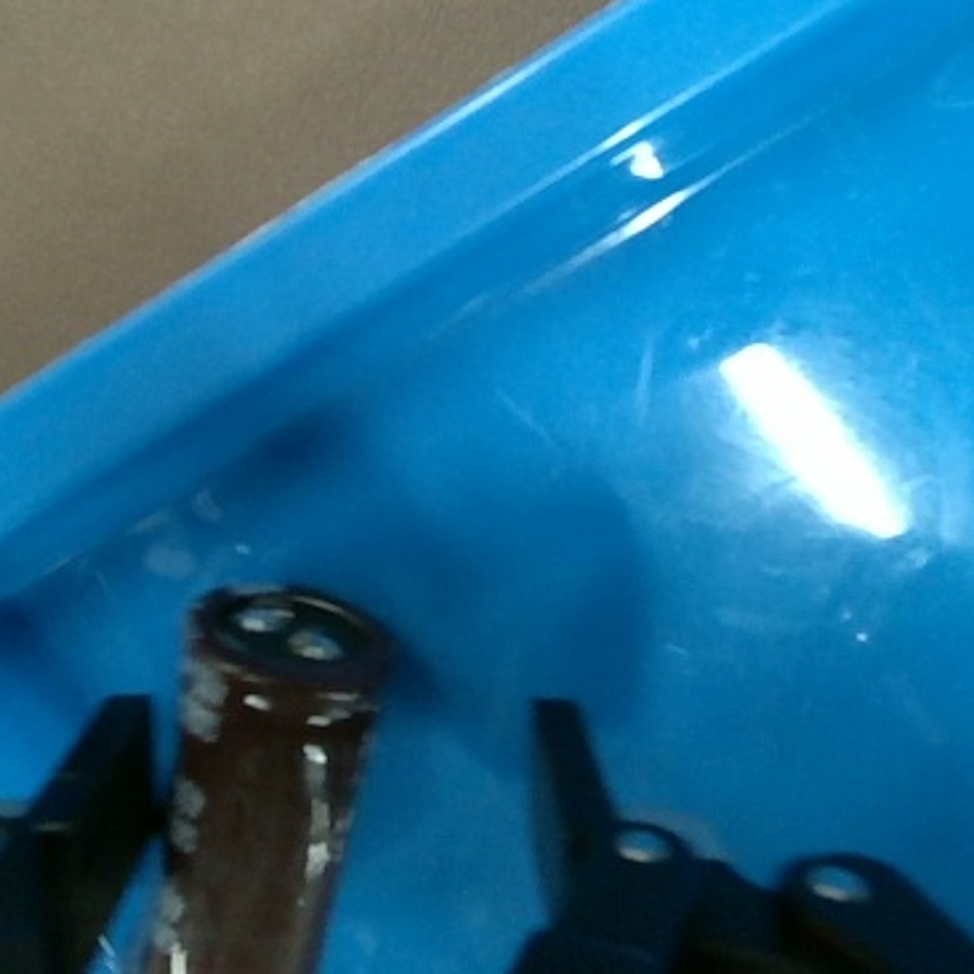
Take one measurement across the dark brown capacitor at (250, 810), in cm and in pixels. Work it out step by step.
Real size ≈ 2.3 cm
Opposite edges: (172, 798), (348, 825)
Apparent size = sqrt((348 - 172)^2 + (825 - 798)^2) = 178 px
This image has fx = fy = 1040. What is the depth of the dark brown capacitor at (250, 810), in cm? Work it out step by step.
Distance = focal length * real size / apparent size = 1040 * 2.3 / 178 = 13.4 cm
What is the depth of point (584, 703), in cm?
15.7
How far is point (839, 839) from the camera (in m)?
0.16
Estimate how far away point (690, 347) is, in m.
0.14
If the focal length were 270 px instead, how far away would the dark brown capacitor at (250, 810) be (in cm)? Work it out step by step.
Distance = focal length * real size / apparent size = 270 * 2.3 / 178 = 3.5 cm
